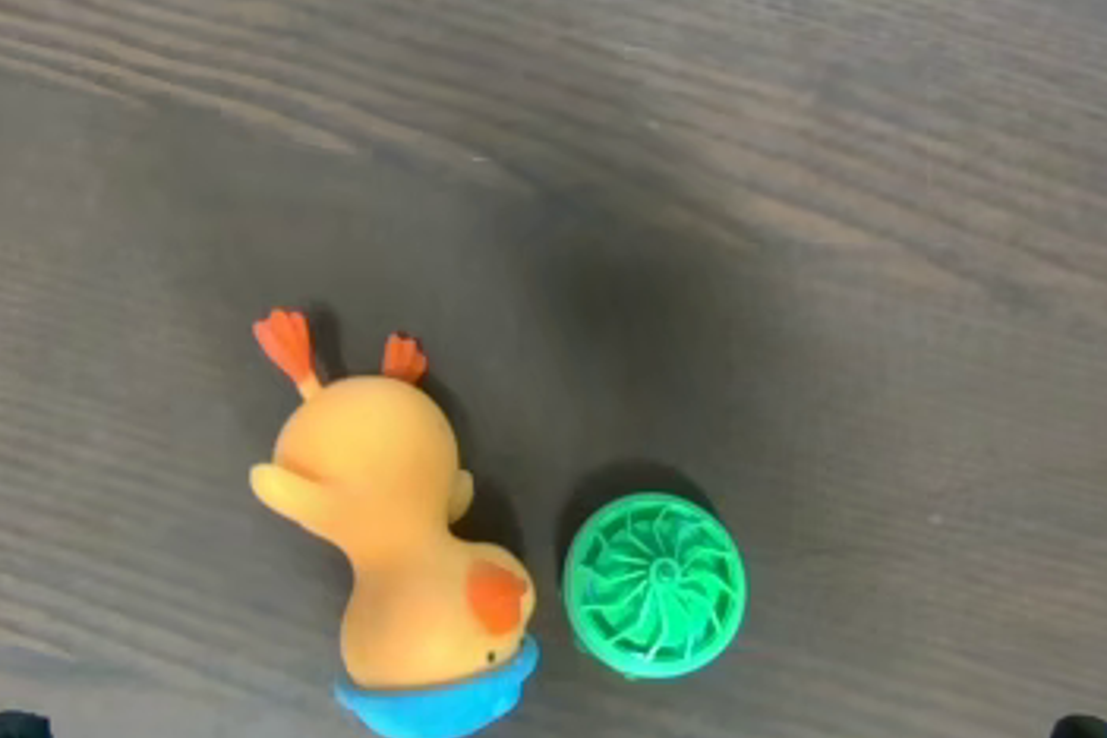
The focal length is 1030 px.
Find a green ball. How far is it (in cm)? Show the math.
Location: (654, 559)
Edges: (656, 493), (656, 676)
Span in the image = 676 − 493 = 183 px
True span ≈ 5.1 cm
Distance = focal length × true span ÷ span in the image = 1030 × 5.1 ÷ 183 = 28.7 cm
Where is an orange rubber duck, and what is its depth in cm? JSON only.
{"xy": [367, 484], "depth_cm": 27.0}
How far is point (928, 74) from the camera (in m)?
0.38
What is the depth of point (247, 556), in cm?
30.6
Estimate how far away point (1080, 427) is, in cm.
34.2
